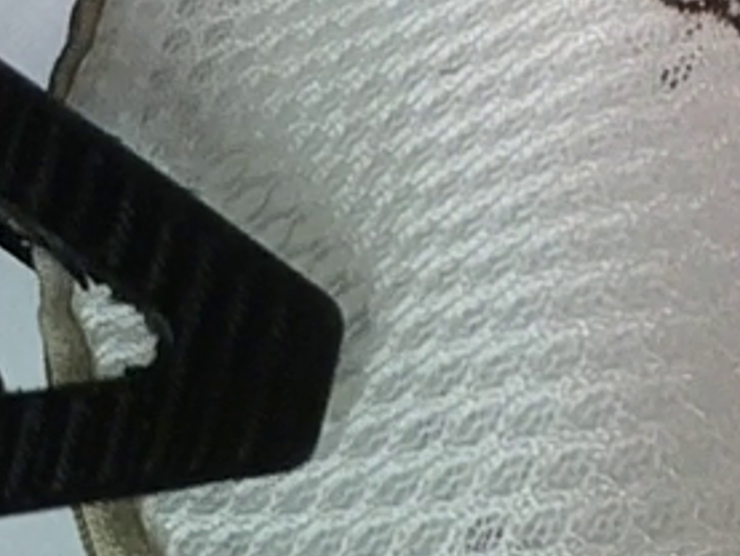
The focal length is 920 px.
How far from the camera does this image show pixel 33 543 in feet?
0.776

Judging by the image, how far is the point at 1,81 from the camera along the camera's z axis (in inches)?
2.80

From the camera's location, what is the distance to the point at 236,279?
80 millimetres

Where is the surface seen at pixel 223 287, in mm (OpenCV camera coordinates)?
(-13, 1, 80)

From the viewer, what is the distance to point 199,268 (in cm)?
7.9

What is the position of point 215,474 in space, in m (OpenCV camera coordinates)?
(-0.014, 0.017, 0.079)

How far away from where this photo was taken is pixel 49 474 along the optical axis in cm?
7.2

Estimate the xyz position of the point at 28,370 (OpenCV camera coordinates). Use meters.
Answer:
(-0.102, 0.026, 0.260)

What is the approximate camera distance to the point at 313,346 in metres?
0.084

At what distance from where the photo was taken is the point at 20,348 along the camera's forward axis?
0.264 metres

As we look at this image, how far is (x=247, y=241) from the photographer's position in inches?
3.19

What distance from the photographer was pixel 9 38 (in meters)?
0.326
